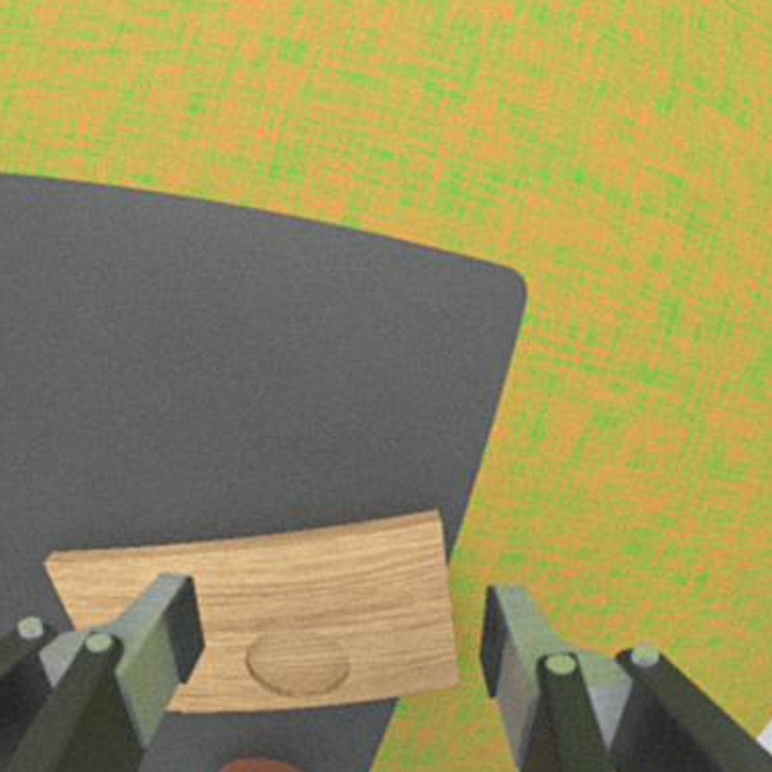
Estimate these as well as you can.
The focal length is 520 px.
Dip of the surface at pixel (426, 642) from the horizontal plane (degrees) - 0 deg
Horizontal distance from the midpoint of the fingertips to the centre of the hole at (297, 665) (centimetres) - 11 centimetres
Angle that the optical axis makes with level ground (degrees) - 75 deg
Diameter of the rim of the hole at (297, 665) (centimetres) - 5 centimetres
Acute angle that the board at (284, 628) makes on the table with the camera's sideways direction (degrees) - 8 deg
